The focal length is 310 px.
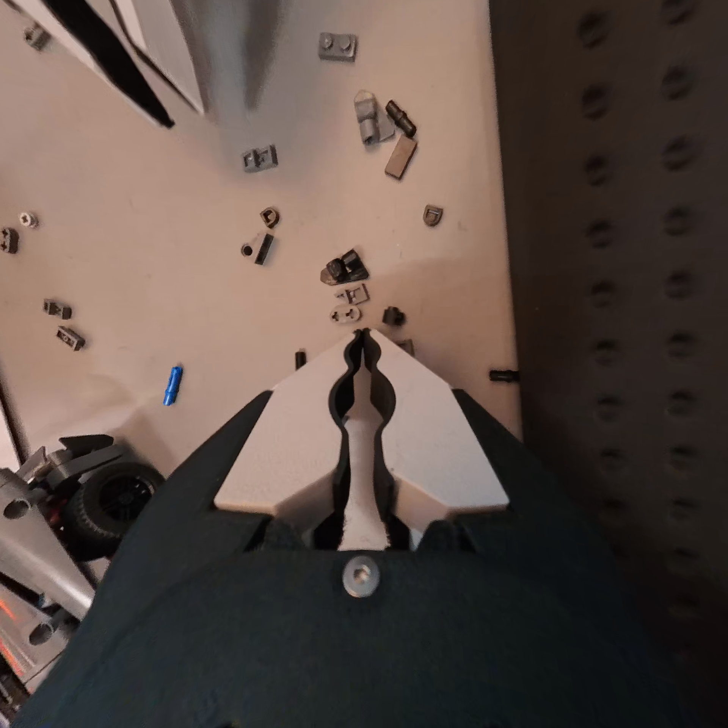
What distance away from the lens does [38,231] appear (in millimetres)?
181

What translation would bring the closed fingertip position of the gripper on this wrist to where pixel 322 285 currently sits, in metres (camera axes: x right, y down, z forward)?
(-0.021, -0.024, 0.003)

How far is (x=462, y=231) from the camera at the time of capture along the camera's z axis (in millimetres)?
138

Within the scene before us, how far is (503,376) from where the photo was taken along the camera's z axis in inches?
5.52

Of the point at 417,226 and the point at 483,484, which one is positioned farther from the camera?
the point at 417,226

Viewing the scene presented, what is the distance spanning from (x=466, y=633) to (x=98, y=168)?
0.816 ft

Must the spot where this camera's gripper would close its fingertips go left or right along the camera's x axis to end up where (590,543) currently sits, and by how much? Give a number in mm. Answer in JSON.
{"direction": "right", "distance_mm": 42}

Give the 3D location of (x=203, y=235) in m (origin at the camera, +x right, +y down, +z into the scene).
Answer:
(-0.085, -0.068, 0.162)

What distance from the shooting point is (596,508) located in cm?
12.6

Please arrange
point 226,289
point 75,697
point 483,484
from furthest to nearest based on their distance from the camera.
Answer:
1. point 226,289
2. point 483,484
3. point 75,697

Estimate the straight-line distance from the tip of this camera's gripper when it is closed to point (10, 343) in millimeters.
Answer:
236

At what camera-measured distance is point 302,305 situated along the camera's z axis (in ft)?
0.518

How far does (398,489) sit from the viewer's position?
0.069m

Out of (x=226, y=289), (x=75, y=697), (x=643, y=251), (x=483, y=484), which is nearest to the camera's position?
(x=75, y=697)

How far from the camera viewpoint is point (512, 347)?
0.466ft

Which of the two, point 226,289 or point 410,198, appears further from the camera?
point 226,289

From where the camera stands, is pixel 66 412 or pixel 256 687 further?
pixel 66 412

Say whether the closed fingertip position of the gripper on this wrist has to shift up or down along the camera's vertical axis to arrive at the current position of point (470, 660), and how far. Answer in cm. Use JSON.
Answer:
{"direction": "down", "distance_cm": 5.5}

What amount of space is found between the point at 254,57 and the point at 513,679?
0.222 meters

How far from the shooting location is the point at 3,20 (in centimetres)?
16.3

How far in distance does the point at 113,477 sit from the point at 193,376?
7.1 centimetres

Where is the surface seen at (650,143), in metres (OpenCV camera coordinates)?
(0.096, -0.074, 0.103)

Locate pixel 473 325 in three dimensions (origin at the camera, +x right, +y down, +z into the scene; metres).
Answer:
(0.052, -0.018, 0.143)

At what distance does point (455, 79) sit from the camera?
128 mm

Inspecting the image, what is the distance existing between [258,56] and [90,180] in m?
0.114

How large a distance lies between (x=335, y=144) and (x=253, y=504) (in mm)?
153

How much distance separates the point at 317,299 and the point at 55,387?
0.188m
